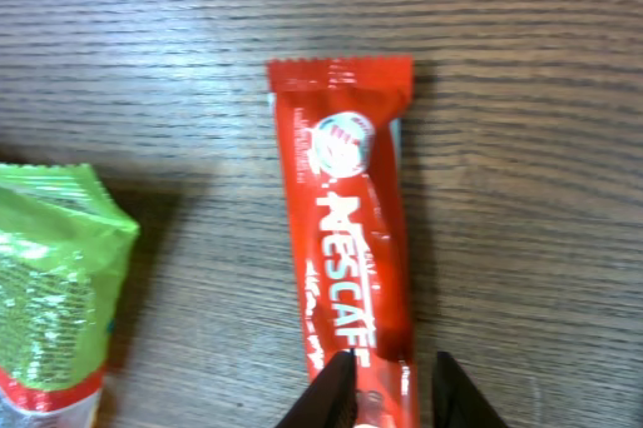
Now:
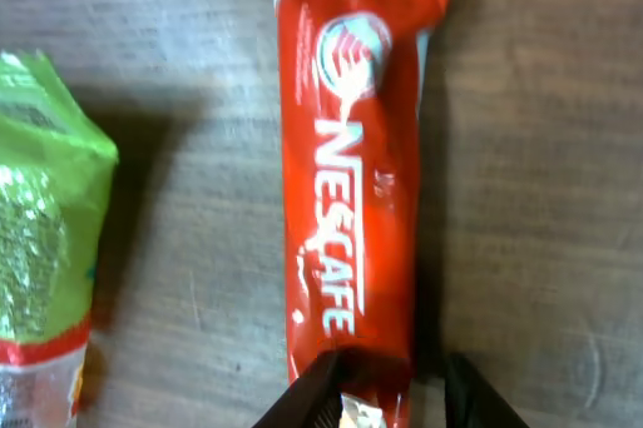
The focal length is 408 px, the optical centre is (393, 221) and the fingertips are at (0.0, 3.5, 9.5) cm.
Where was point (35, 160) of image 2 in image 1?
[67, 238]
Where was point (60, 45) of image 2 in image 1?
[84, 132]
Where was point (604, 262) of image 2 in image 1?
[539, 319]
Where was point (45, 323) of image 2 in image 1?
[71, 372]
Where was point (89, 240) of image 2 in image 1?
[110, 301]
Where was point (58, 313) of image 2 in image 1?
[81, 363]
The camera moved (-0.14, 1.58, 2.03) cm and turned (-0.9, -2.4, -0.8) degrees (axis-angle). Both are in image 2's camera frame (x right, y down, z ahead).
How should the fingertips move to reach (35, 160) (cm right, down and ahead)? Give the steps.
Match in image 1: (67, 238)
Lens distortion: small
Corrected for the turn = (67, 238) rotated by (0.9, 2.4, 0.8) degrees = (94, 227)
Disparity in y = 227 − 160 = 67 px
Pixels from centre = 227 − 221 = 6 px
Depth = (focal length × move down − pixels from centre × move ahead) / disparity = (408 × 1.58 − 6 × 2.03) / 67 = (644.64 − 12.18) / 67 = 632.46 / 67 = 9.4 cm
Right of the camera = (x − centre x) × depth / focal length = (35 − 393) × 9.4 / 408 = -8.2 cm
Down from the camera = (y − centre y) × depth / focal length = (160 − 221) × 9.4 / 408 = -1.4 cm
Offset = (right, down, depth) − fingertips = (-8.2, -1.4, 9.4) − (0.0, 3.5, 9.5) = (-8.2, -4.9, -0.1) cm
If I closed now, would that point be between the fingertips? no
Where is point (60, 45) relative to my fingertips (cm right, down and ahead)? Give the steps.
Match in image 1: (84, 132)
Lens distortion: small
Corrected for the turn = (84, 132) rotated by (0.9, 2.4, 0.8) degrees = (110, 124)
Disparity in y = 124 − 45 = 79 px
Pixels from centre = 124 − 221 = -97 px
Depth = (focal length × move down − pixels from centre × move ahead) / disparity = (408 × 1.58 − (-97) × 2.03) / 79 = (644.64 − (-196.91)) / 79 = 841.55 / 79 = 10.7 cm
Right of the camera = (x − centre x) × depth / focal length = (60 − 393) × 10.7 / 408 = -8.7 cm
Down from the camera = (y − centre y) × depth / focal length = (45 − 221) × 10.7 / 408 = -4.6 cm
Offset = (right, down, depth) − fingertips = (-8.7, -4.6, 10.7) − (0.0, 3.5, 9.5) = (-8.7, -8.1, 1.2) cm
If I closed now, would that point be between the fingertips? no
